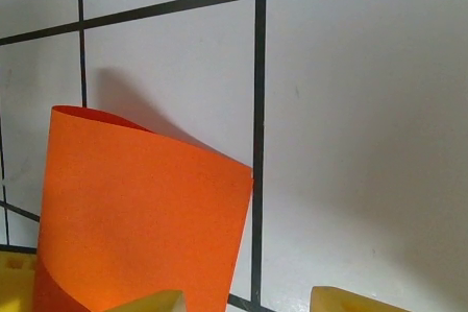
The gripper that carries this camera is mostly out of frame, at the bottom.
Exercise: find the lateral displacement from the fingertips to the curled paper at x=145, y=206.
1.4 inches to the left

